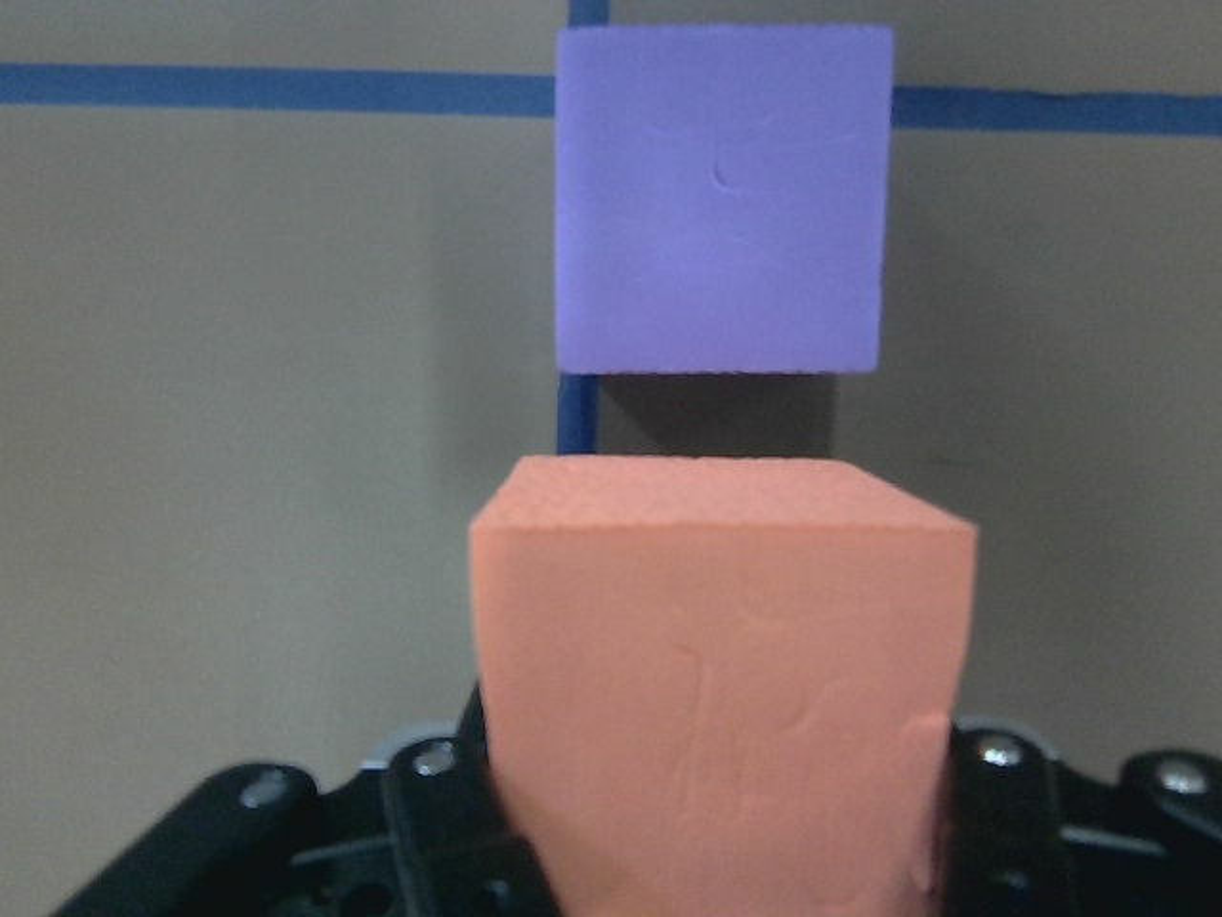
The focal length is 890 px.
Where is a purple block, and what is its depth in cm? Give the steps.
Position in the image: (722, 148)
Edges: (558, 199), (884, 199)
Span in pixels = 884 − 558 = 326 px
Physical span ≈ 5.8 cm
Depth = focal length × physical span ÷ span in pixels = 890 × 5.8 ÷ 326 = 15.8 cm
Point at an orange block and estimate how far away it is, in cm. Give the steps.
Position in the image: (722, 640)
Edges: (484, 686), (955, 686)
Span in pixels = 955 − 484 = 471 px
Physical span ≈ 5.8 cm
Depth = focal length × physical span ÷ span in pixels = 890 × 5.8 ÷ 471 = 11.0 cm
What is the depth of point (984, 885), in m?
0.078
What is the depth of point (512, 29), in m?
0.217
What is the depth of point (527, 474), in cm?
14.3
